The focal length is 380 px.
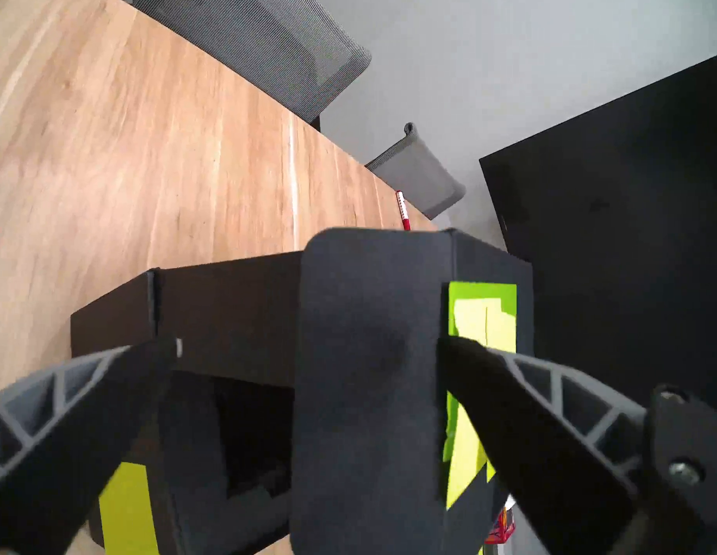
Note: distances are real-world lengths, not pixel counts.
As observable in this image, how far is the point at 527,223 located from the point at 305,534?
4.394 ft

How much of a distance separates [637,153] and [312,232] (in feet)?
3.658

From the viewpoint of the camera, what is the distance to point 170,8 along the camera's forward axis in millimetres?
565

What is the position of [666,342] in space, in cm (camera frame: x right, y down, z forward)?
(84.3, 18.6, 98.5)

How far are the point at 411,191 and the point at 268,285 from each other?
1.146 meters

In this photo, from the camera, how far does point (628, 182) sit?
1.142 m

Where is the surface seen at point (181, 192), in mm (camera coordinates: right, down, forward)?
(-233, -111, 469)

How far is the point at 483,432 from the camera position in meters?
0.095

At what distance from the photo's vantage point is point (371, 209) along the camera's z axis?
0.978 m

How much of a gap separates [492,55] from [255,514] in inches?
79.14

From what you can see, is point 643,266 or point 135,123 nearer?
point 135,123

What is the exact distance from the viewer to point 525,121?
153.3 centimetres

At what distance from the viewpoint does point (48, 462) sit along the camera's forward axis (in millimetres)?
53

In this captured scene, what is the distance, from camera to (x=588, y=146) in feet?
4.074

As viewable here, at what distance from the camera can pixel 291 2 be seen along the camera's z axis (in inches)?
25.36

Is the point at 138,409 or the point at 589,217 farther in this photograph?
the point at 589,217

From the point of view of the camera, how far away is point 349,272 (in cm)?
14.2

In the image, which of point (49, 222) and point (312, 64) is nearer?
point (49, 222)

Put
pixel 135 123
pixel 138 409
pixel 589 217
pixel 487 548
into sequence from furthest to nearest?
pixel 589 217
pixel 487 548
pixel 135 123
pixel 138 409

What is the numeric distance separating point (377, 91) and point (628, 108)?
1302 millimetres

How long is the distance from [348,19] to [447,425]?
2.708 meters

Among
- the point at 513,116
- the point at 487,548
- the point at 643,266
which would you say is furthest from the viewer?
the point at 513,116

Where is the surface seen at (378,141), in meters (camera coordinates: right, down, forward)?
(0.123, -0.717, 1.979)
